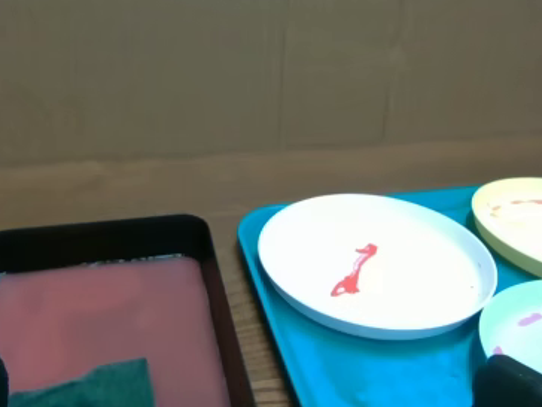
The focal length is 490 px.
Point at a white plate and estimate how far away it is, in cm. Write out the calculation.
Location: (380, 269)
Edge pixels: (260, 243), (493, 290)
Size in the image = √((493 − 260)² + (290 − 243)²) = 238 px
Physical size ≈ 18.0 cm
Depth = focal length × physical size ÷ size in the image = 490 × 18.0 ÷ 238 = 37.1 cm
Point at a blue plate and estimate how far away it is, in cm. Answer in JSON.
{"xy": [383, 391], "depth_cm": 29.7}
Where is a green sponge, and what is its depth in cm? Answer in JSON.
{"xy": [99, 406], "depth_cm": 25.8}
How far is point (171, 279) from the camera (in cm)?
38.8
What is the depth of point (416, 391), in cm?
29.7
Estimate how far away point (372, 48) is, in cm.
58.8
